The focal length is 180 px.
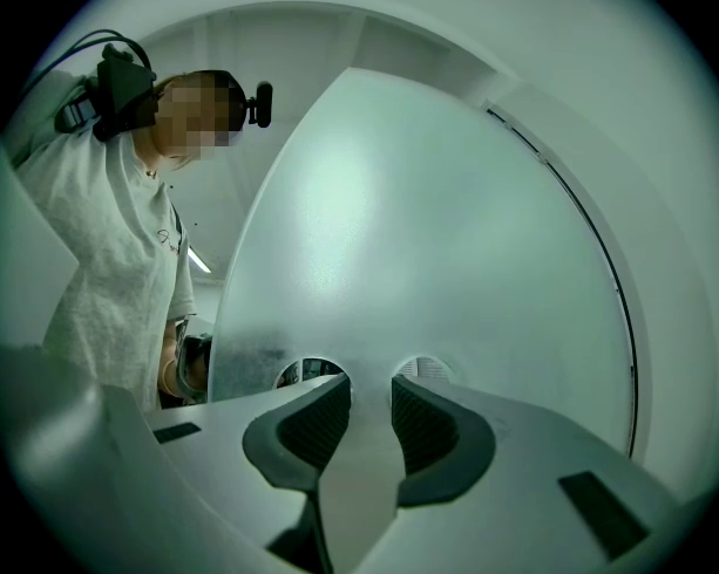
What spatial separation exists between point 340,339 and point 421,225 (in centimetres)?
10.2

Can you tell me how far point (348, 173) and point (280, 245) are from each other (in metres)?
0.079

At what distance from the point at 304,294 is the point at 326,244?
0.127 feet

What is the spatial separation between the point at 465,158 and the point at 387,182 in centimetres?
8.5

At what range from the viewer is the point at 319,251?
4.82 inches

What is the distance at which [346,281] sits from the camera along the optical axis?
0.120 metres

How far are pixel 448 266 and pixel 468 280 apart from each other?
2.0cm

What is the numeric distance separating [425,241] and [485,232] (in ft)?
0.185

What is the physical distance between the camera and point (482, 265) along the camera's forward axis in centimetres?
12.2

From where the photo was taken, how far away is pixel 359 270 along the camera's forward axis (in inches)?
4.76

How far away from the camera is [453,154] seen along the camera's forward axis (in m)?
0.130

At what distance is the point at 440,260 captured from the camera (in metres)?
0.123

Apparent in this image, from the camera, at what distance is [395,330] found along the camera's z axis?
11.9cm

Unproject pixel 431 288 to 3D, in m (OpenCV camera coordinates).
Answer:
(0.051, 0.001, 0.121)

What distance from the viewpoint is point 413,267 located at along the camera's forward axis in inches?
4.81

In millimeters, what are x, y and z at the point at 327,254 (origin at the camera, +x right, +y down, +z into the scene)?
(-22, -23, 122)

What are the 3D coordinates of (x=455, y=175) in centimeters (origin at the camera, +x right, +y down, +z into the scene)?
(8.4, -9.9, 12.8)

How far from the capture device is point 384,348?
0.384 ft
